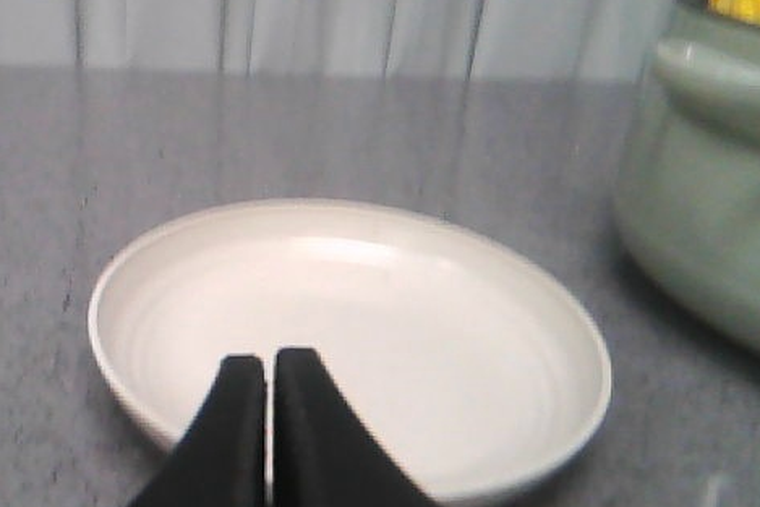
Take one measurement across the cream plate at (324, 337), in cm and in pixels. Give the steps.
Real span ≈ 19.2 cm
Edge pixels: (95, 287), (608, 399)
Span in the image = √((608 − 95)² + (399 − 287)²) = 525 px
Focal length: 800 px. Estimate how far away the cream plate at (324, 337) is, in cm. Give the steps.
Depth = focal length × real span ÷ span in the image = 800 × 19.2 ÷ 525 = 29.3 cm
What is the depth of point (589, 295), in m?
0.395
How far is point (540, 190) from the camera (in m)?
0.524
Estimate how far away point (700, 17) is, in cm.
34.6
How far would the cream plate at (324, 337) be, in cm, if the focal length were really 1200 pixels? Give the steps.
Depth = focal length × real span ÷ span in the image = 1200 × 19.2 ÷ 525 = 43.9 cm
